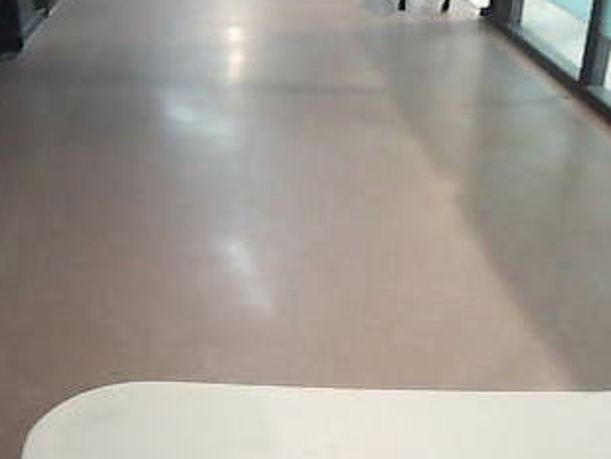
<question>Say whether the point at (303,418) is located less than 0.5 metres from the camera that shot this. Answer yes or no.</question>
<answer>Yes.</answer>
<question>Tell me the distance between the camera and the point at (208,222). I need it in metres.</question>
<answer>~2.30 metres.</answer>
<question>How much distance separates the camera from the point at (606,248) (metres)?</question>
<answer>~2.22 metres.</answer>
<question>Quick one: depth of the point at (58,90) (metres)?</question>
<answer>~3.26 metres.</answer>
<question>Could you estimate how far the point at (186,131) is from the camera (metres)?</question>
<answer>~2.92 metres.</answer>
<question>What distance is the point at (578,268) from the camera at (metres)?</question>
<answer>~2.13 metres.</answer>
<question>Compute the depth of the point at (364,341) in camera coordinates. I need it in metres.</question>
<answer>~1.80 metres.</answer>
